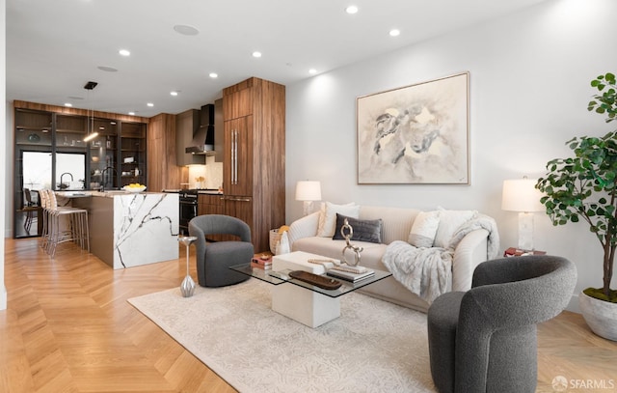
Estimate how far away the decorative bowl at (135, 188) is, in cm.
500.2
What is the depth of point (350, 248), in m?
2.672
